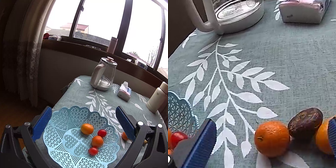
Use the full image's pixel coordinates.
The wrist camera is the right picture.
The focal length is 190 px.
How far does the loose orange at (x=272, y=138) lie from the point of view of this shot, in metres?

roughly 0.192m

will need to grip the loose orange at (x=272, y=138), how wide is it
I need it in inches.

roughly 1.5in

